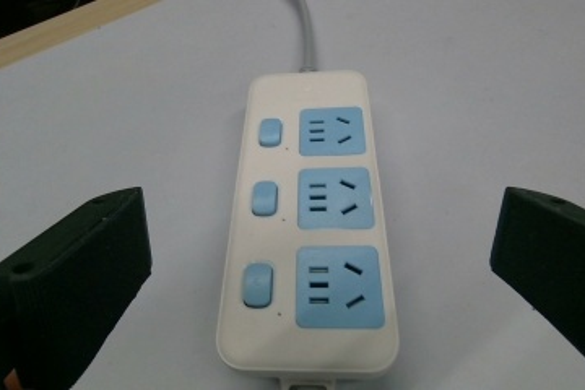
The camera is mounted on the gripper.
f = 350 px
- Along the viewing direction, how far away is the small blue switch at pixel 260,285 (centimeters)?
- 14 centimeters
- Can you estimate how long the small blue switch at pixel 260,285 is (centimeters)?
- 2 centimeters
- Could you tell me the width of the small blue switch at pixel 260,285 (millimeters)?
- 12 millimeters
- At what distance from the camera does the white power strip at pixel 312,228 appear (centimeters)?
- 16 centimeters
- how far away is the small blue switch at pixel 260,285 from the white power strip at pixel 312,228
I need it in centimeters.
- 3 centimeters
